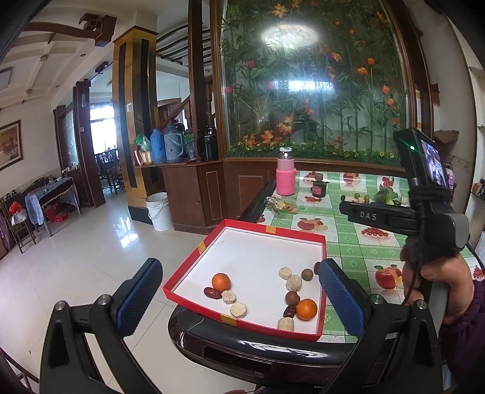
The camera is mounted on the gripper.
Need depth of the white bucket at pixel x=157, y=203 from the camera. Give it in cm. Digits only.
187.0
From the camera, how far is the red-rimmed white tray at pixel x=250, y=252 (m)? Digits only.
0.406
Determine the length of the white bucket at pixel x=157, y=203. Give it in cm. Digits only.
43.2
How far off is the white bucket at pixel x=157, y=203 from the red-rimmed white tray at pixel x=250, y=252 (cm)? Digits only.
173.1
